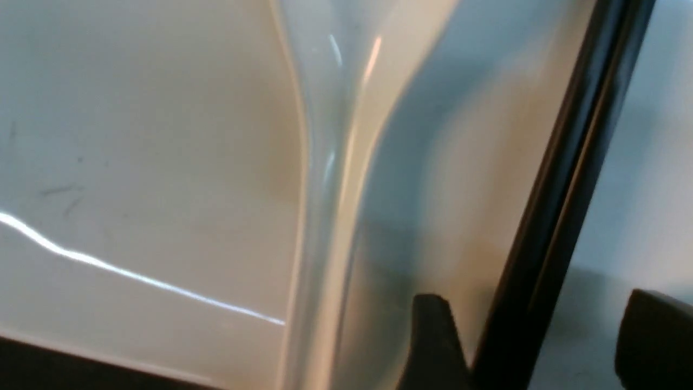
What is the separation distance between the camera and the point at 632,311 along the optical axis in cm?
10.8

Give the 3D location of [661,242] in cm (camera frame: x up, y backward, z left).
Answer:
(-1.0, -12.8, -7.9)

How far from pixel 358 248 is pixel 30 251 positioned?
0.283 ft

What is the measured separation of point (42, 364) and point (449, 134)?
12.8cm

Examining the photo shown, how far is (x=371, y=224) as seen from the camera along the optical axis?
12.9 cm

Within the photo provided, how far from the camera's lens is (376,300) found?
0.14m

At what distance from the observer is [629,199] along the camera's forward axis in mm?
125

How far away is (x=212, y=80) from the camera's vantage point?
119mm

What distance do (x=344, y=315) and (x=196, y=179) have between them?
0.174 ft

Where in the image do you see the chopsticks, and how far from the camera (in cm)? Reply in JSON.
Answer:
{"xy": [563, 217], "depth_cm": 11.8}

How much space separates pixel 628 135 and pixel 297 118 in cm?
8.1

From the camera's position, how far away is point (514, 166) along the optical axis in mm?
124

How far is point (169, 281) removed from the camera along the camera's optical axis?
0.438 ft

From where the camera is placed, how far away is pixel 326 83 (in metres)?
0.12

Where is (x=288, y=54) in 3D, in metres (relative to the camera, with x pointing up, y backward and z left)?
(0.035, -0.115, 0.016)
